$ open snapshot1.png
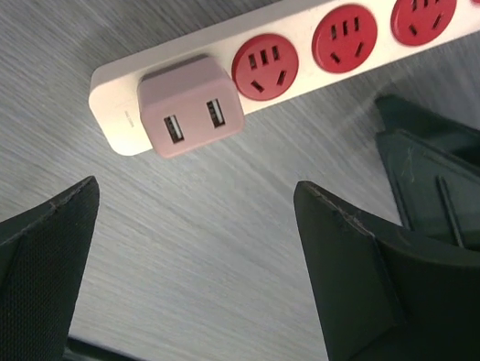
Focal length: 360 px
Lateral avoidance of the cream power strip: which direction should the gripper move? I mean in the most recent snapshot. Left
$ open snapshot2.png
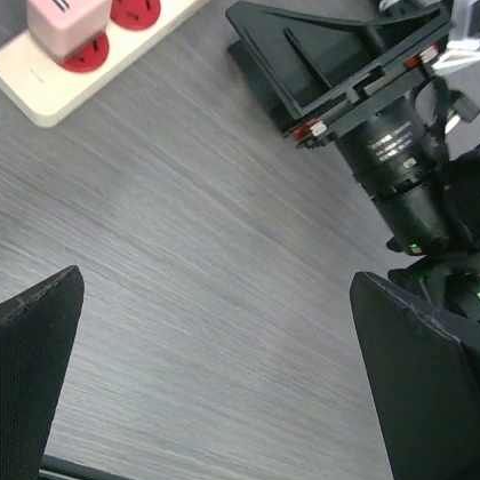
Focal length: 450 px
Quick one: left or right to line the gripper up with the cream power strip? Left
